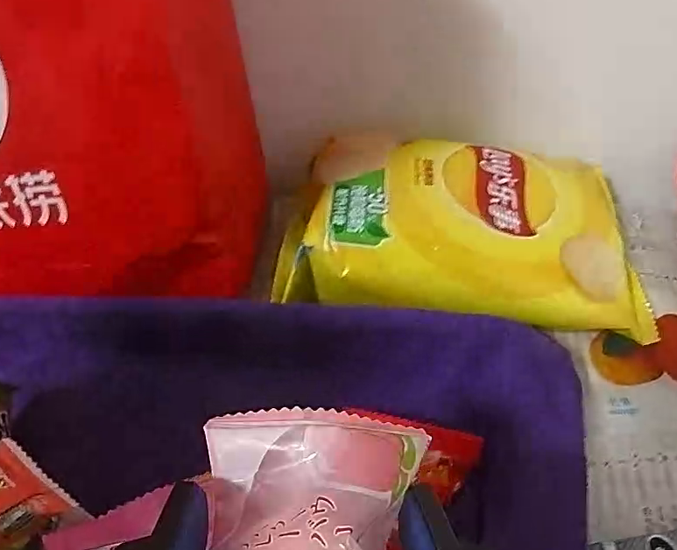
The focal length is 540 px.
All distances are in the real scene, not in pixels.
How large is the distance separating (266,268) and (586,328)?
0.540ft

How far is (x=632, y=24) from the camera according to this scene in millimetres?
253

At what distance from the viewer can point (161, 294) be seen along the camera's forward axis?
0.798ft

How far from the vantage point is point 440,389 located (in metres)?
0.21

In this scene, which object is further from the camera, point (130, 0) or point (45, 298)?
point (45, 298)

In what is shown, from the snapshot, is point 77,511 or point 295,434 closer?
point 295,434

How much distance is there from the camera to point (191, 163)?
19.7cm

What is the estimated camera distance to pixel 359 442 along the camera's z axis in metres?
0.11

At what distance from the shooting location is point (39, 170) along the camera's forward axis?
0.20m

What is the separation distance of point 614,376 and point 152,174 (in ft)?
0.74

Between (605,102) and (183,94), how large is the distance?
0.812 ft

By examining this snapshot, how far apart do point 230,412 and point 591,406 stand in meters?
0.16

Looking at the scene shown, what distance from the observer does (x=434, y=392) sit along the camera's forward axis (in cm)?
21.1

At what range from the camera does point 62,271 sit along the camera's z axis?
23.6 cm

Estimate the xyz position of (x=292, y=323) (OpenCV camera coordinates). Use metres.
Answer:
(-0.019, 0.020, 0.225)

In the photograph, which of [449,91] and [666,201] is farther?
[666,201]

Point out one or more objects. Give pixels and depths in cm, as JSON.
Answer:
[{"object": "yellow crisp bag", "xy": [470, 236], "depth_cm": 24.6}]

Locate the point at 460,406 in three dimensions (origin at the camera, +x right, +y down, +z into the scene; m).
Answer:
(0.049, 0.051, 0.206)
